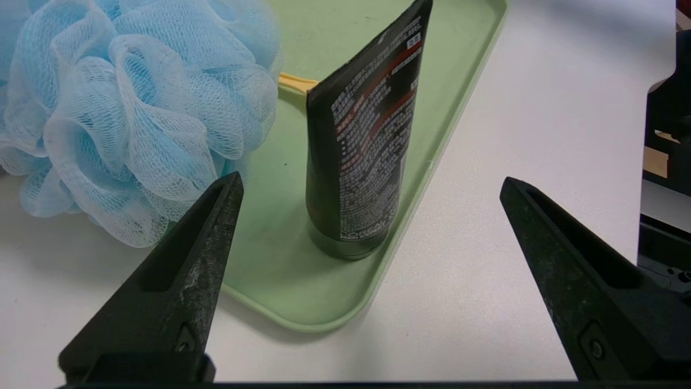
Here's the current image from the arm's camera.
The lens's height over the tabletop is 7.6 in.
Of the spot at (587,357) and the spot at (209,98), the spot at (209,98) is lower.
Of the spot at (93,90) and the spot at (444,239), the spot at (93,90) is higher.
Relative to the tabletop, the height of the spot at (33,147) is 2.9 in.
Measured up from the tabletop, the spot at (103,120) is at 3.5 in.
